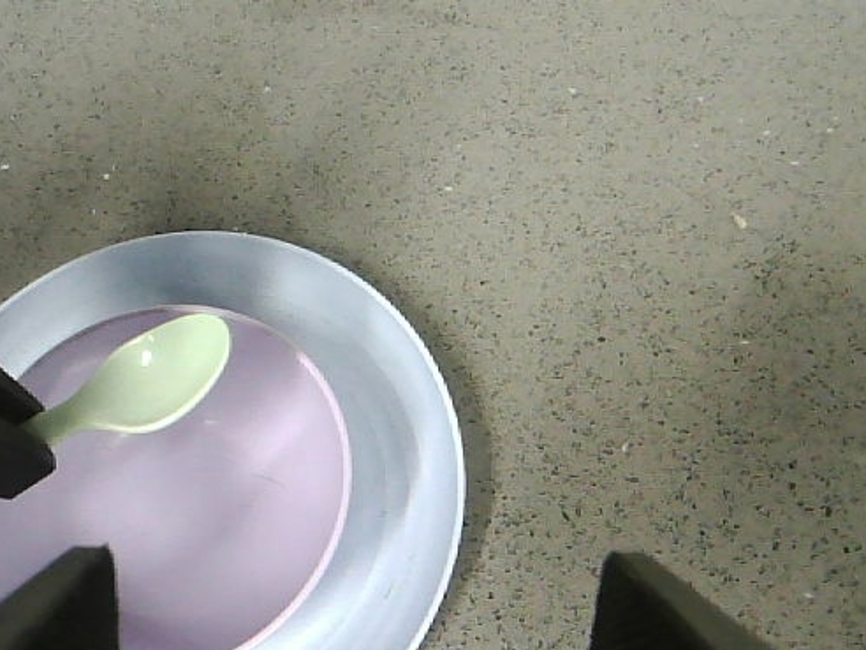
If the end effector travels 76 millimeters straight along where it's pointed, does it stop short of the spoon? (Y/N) Y
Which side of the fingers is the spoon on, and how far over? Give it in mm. Left: 64 millimeters
